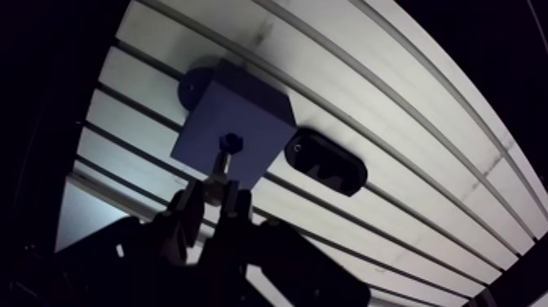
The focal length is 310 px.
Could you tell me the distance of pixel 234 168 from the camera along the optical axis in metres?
0.254

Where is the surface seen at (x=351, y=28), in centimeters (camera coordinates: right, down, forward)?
(7.4, -12.2, 26.2)

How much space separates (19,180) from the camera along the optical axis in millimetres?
1339

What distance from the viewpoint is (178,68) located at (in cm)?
27.6

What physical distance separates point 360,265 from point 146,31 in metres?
0.418

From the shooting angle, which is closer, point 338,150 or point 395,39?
point 395,39

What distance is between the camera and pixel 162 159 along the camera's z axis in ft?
1.077

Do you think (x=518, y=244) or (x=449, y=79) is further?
(x=518, y=244)

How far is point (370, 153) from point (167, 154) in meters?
0.222

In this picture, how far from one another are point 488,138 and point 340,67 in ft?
0.740

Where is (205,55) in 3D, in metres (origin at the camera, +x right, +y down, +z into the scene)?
(-0.060, -0.097, 0.271)

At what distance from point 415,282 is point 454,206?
7.10 inches

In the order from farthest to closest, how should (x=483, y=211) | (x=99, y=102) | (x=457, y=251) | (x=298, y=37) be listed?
(x=457, y=251), (x=483, y=211), (x=99, y=102), (x=298, y=37)

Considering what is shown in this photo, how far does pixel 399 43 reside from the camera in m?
0.270

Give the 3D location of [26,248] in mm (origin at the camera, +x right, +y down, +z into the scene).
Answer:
(-1715, 609, 1634)

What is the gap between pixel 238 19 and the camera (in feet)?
0.835

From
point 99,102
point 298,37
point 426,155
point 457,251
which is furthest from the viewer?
point 457,251

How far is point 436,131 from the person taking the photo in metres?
0.331

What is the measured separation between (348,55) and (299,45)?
0.052m

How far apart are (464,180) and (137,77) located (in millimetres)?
414

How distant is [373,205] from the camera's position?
377 millimetres

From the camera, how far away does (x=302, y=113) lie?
307mm

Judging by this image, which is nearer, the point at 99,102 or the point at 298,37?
the point at 298,37
